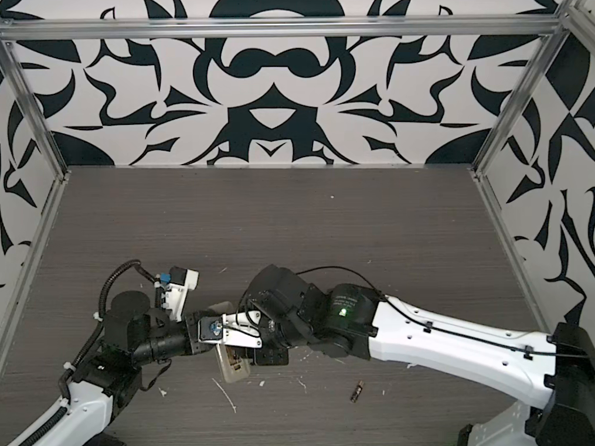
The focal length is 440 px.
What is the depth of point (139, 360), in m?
0.681
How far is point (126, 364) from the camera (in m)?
0.652
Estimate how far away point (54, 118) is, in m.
1.138
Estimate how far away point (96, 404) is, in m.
0.571
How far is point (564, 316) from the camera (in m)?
0.958
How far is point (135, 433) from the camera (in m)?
0.811
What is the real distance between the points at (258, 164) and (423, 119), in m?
0.452
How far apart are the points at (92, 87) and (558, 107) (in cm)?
105.7
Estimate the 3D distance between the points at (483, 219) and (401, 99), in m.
0.373
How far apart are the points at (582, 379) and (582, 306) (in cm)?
53.4
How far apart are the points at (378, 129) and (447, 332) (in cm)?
79.6
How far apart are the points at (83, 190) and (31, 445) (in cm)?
84.4
